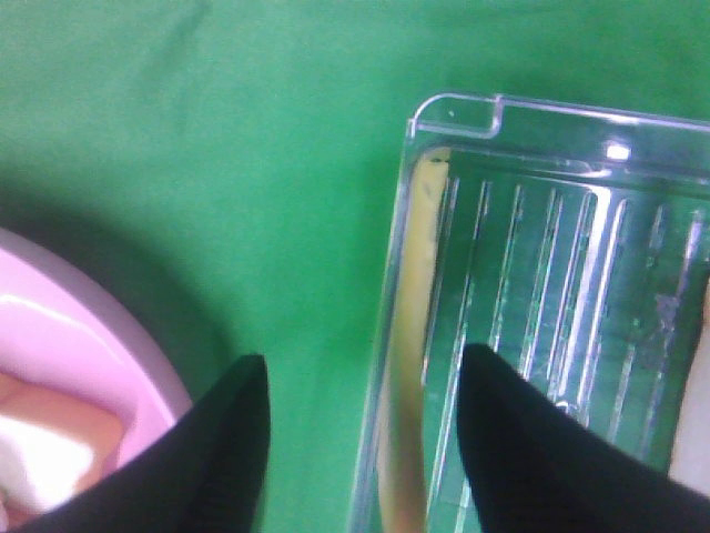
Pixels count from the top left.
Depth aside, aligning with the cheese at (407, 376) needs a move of 1 cm right and 1 cm up.
